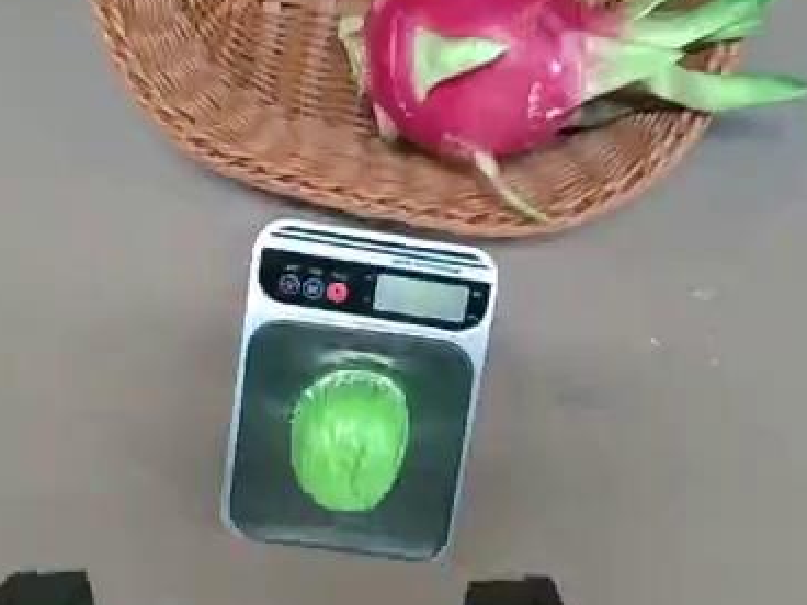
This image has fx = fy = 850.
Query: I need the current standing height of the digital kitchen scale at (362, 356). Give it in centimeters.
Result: 10.3 centimeters.
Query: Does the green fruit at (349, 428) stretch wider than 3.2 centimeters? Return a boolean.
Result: True
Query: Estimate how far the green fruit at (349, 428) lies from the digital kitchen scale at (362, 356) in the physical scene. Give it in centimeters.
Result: 8.0 centimeters.
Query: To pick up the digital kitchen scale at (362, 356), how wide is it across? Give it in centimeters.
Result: 14.5 centimeters.
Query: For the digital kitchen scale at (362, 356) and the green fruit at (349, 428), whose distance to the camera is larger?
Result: The digital kitchen scale.
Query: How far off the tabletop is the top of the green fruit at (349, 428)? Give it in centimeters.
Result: 10.4 centimeters.
